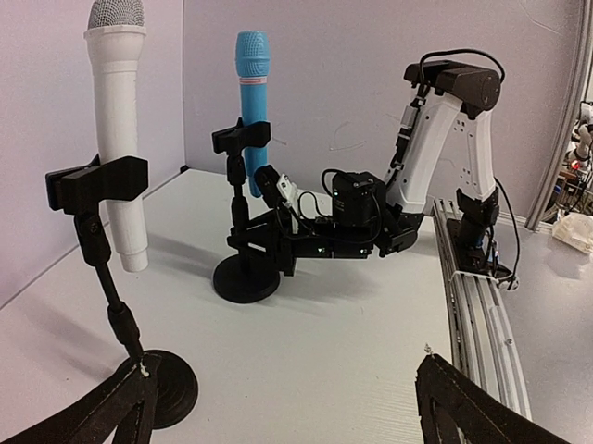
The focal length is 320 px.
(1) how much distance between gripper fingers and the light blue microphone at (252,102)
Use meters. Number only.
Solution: 0.369
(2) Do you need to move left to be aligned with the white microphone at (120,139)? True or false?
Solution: true
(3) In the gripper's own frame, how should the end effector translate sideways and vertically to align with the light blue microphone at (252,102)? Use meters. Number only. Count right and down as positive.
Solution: -0.047, -0.055
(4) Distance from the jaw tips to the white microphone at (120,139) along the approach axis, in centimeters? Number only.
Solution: 15.4
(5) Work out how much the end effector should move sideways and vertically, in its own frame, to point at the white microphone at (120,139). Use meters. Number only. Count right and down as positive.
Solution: -0.126, -0.050
